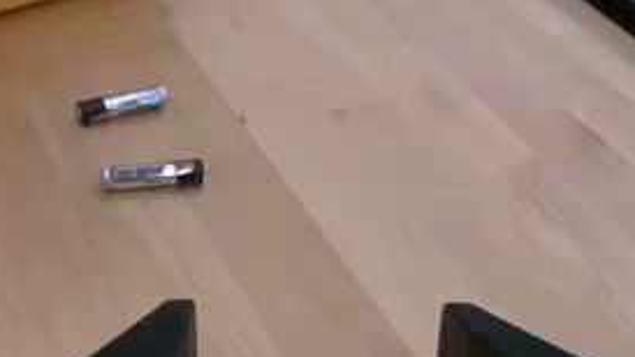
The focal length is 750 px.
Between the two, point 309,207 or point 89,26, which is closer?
point 309,207

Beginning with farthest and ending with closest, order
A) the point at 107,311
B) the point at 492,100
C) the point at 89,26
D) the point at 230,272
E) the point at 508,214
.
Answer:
the point at 492,100, the point at 89,26, the point at 508,214, the point at 230,272, the point at 107,311

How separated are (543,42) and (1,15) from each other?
319mm

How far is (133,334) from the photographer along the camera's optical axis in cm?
8.9

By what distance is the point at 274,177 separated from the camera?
0.332 meters

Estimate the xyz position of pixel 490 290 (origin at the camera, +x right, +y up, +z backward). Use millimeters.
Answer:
(69, -46, -310)

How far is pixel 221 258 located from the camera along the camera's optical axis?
0.954ft

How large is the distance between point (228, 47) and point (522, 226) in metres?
0.175

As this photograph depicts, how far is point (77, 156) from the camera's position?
31.3cm

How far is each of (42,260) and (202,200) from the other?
7.1cm

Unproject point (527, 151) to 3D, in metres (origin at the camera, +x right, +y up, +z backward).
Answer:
(0.105, 0.013, -0.388)

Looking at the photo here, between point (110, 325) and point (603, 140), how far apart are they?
28.2 centimetres

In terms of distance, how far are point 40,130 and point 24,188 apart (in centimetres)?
3.7

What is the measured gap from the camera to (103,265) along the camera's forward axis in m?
0.274

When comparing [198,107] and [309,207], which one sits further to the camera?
[198,107]

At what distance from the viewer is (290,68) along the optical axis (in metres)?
0.396

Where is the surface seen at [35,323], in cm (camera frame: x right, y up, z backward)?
(-9.8, -5.0, -24.9)

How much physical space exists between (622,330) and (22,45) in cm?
30.2

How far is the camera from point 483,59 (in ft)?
1.466

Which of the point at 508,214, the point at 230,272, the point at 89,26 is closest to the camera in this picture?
the point at 230,272

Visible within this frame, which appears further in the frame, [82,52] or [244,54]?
[244,54]

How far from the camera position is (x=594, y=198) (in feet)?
1.219

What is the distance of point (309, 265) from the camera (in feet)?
0.979
